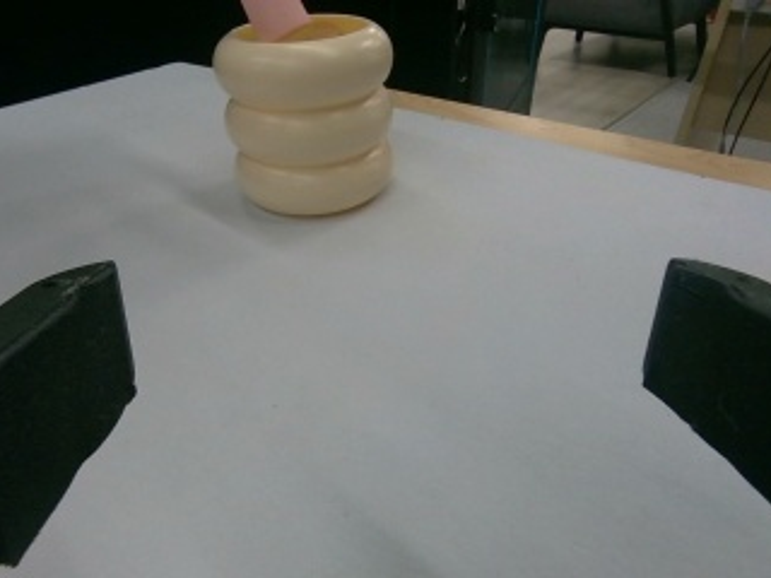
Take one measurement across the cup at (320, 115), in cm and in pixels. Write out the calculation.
Actual size ≈ 9.7 cm
Opposite edges: (225, 115), (391, 115)
Size in pixels = 391 - 225 = 166 px
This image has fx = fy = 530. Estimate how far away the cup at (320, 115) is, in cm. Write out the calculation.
Distance from the camera = focal length * actual size / size in pixels = 530 * 9.7 / 166 = 31.0 cm
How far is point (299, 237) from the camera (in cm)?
30.2
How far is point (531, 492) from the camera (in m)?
0.167
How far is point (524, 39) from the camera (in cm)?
177.5
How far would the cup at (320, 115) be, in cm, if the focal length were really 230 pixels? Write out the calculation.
Distance from the camera = focal length * actual size / size in pixels = 230 * 9.7 / 166 = 13.4 cm
